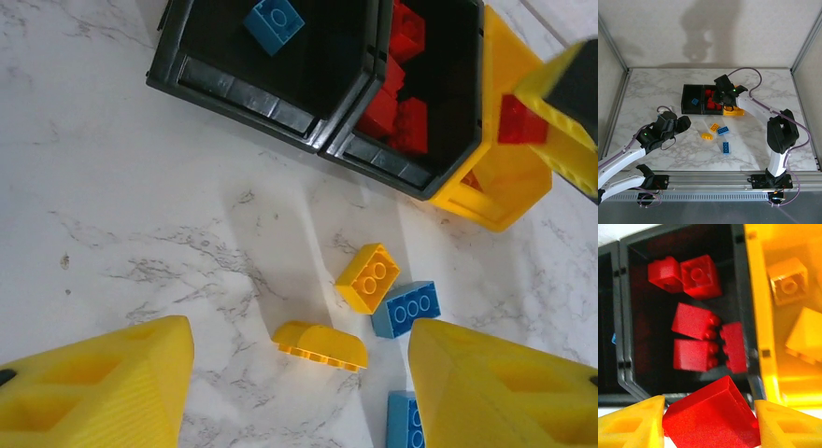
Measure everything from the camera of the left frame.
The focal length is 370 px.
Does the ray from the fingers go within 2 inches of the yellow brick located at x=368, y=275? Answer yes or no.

No.

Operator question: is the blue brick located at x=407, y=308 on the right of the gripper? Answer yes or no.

Yes.

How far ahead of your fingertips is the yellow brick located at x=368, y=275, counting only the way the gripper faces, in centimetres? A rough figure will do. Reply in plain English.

The remaining forward travel before the fingers are even with the yellow brick located at x=368, y=275 is 16 centimetres.

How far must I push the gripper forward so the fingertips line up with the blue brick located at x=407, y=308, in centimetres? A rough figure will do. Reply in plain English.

The along-axis distance from the fingertips to the blue brick located at x=407, y=308 works out to 16 centimetres.

